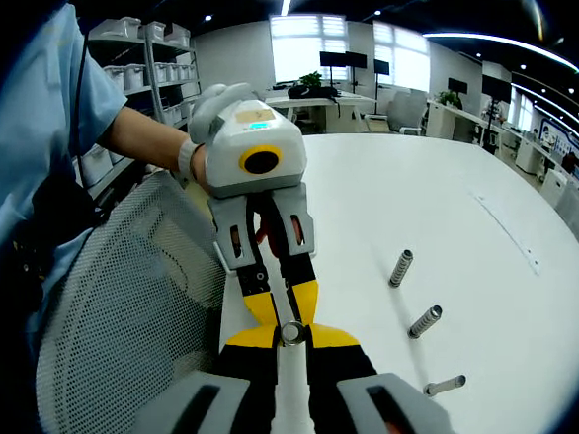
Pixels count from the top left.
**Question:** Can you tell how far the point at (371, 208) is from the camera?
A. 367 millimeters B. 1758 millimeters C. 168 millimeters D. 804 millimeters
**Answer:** A

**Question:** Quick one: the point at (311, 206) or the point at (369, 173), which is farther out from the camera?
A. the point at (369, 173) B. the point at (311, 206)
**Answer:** A

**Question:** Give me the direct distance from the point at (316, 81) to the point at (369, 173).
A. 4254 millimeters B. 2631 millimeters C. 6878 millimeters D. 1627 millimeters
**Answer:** B

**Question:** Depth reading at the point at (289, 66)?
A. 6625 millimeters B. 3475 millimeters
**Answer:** B

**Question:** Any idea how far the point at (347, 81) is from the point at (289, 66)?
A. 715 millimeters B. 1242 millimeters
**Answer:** B

